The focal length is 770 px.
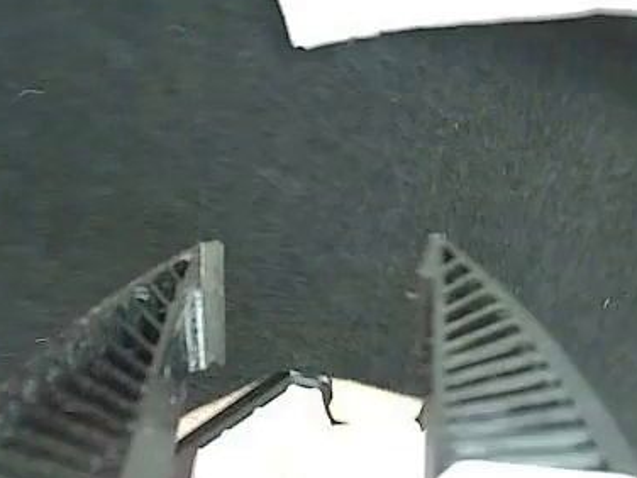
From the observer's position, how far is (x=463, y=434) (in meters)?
0.089

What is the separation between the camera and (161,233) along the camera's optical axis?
0.679ft

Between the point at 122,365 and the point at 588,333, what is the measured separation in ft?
0.551

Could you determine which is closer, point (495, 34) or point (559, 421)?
point (559, 421)

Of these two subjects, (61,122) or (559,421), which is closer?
(559,421)

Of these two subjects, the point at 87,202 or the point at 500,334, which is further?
the point at 87,202

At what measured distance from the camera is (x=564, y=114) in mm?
199

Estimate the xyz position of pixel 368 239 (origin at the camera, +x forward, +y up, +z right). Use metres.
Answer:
(0.217, 0.000, 0.014)

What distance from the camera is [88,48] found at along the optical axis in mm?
181

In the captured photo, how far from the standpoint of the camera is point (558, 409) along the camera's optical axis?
0.302 feet

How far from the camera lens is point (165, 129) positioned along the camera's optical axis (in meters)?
0.192

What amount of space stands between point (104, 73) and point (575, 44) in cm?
11.6

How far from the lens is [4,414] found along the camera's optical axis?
9.1 centimetres

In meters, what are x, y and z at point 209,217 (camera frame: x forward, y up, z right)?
(0.207, 0.006, -0.029)

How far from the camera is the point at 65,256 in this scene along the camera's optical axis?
0.208m

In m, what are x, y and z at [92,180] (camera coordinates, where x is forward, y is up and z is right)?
(0.197, 0.015, -0.059)

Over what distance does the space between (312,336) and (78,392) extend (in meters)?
0.137

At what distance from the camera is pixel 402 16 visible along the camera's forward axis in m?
0.185

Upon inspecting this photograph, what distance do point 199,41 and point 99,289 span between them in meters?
0.076

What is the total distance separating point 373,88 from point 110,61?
6.6cm

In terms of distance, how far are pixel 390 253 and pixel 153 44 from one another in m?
0.088
